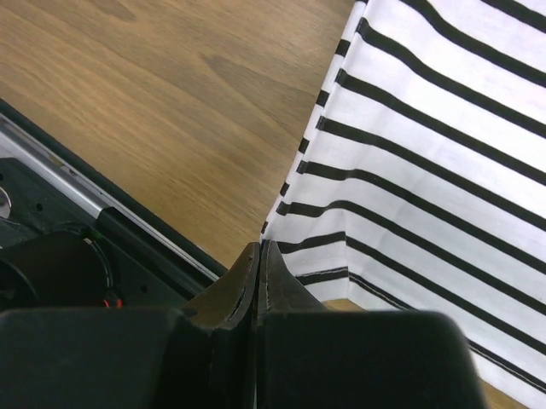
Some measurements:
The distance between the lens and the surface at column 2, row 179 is 25.3 centimeters.
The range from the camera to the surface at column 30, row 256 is 19.5 centimeters.
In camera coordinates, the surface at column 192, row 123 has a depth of 20.7 centimeters.
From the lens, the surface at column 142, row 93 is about 21.1 centimeters away.
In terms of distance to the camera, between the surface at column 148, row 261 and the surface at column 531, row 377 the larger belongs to the surface at column 148, row 261.
